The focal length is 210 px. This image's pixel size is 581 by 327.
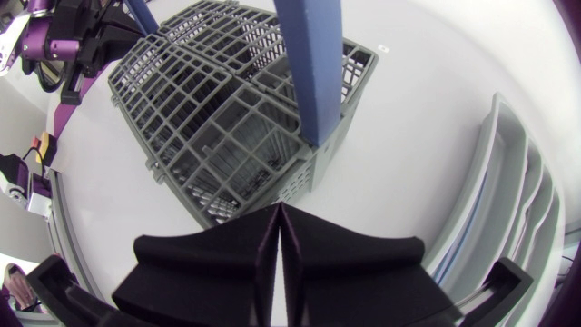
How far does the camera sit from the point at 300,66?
71 mm

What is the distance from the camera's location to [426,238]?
171 mm

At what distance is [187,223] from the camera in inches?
8.24

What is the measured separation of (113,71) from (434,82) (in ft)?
1.392

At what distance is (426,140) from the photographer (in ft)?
0.699

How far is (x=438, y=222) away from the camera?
17.4 cm

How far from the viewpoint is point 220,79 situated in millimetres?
123

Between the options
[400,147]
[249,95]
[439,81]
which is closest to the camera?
[249,95]

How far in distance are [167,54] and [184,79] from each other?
4.5 centimetres

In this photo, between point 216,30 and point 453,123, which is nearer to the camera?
point 216,30

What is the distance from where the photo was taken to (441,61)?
262mm

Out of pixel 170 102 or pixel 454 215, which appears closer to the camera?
pixel 170 102

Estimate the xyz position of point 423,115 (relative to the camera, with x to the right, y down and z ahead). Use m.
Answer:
(0.188, -0.050, 0.226)

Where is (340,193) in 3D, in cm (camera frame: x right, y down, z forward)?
(6.0, 4.1, 20.4)

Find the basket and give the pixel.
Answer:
[218,136]

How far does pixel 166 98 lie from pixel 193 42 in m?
0.057

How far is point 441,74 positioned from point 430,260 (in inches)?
11.33

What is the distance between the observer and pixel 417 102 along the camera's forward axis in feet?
0.772

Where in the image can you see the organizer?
(521, 182)
